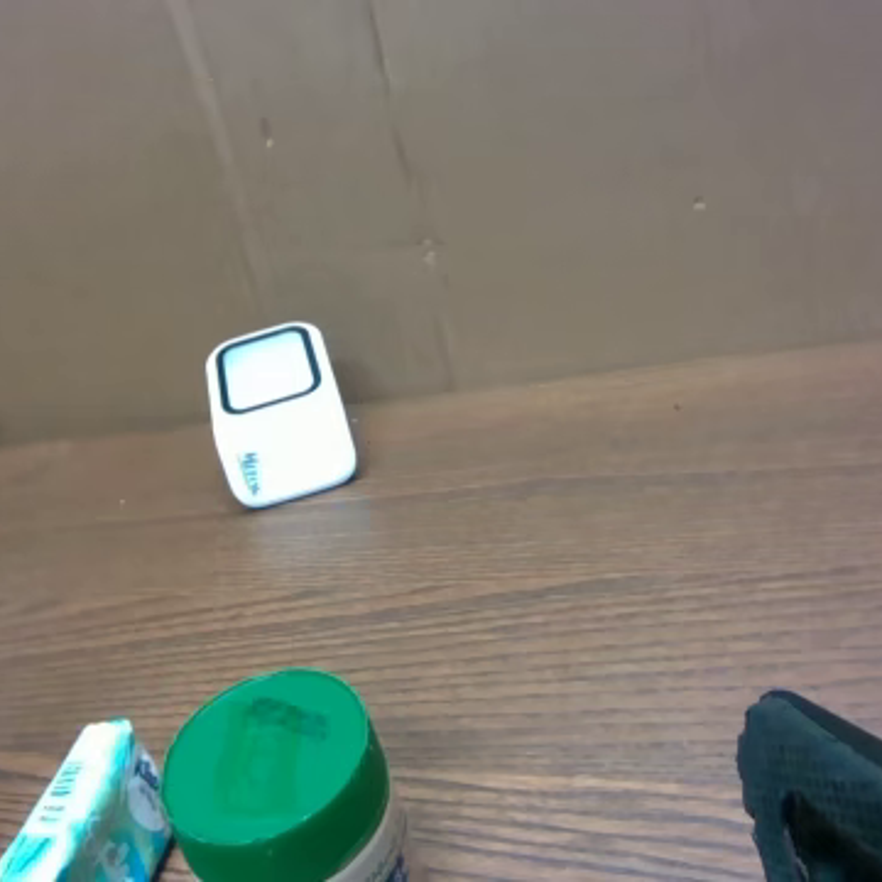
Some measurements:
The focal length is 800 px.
How much does the wrist need to advance for the fingertips to be even with the pale green packet at (94, 831) in meters? Roughly is fine.
0.12 m
Looking at this frame, should the TCP go left to align with the pale green packet at (94, 831)?
yes
Which direction along the image's vertical axis must the gripper shift to point at the pale green packet at (94, 831)?
down
